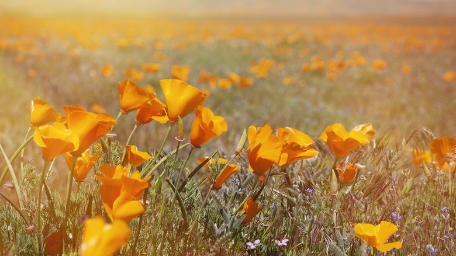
### Depth reading at the curved stem @ x=247, y=196?
(A) 13 cm
(B) 24 cm
(C) 44 cm
(D) 7 cm
C

### Between the green flower stem @ x=68, y=199 and the orange bloom facing camera @ x=262, y=149, how far is it?
(A) 16 cm
(B) 4 cm
(C) 6 cm
(D) 10 cm
A

